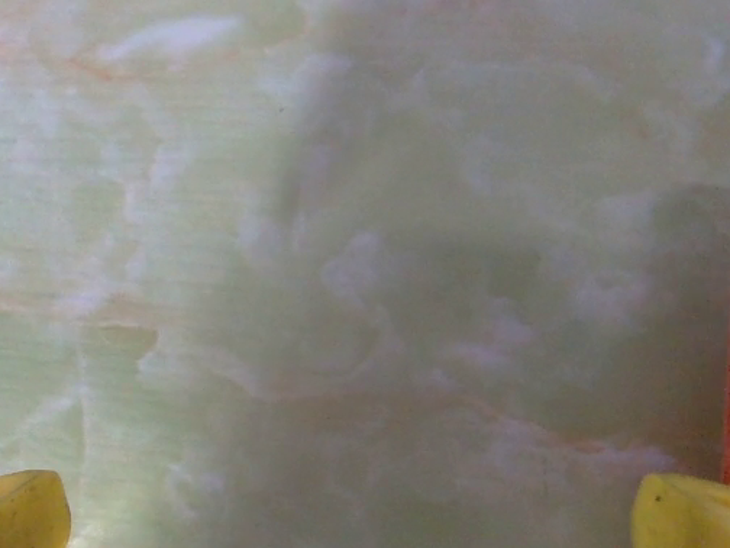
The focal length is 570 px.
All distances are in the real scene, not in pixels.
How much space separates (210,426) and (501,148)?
3.15 inches

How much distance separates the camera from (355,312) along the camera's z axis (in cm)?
11.2

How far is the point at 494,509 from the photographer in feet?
0.354

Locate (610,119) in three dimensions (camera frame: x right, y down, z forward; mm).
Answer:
(49, -31, 117)

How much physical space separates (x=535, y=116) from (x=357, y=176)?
38 millimetres

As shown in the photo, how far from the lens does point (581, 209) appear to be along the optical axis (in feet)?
0.376

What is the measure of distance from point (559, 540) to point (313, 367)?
0.187 ft

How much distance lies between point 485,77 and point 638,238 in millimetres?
44

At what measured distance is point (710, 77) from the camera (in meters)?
0.118

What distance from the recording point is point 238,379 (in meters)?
0.111

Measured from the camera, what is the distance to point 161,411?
110 mm

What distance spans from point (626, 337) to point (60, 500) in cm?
10.5

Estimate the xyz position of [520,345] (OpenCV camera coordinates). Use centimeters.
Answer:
(3.0, 1.4, 11.1)

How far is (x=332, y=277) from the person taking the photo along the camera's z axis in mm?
113

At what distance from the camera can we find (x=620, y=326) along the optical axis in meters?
0.112

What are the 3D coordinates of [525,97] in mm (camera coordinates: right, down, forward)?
(32, -36, 117)

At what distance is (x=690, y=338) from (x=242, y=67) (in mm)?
104

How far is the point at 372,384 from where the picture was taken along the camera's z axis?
0.111 metres
